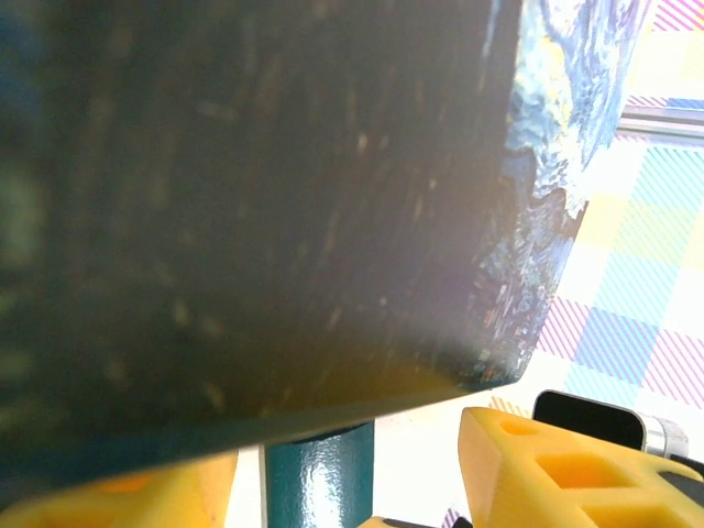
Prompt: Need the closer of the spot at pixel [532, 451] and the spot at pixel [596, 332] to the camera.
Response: The spot at pixel [532, 451].

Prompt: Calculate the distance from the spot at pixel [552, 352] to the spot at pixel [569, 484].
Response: Roughly 24.7 in.

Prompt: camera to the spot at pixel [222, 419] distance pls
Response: Roughly 1.8 in.

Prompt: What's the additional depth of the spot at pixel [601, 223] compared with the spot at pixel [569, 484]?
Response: Roughly 23.0 in.

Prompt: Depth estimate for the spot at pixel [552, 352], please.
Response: Roughly 24.9 in.

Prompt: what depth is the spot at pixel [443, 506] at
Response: Roughly 20.9 in.

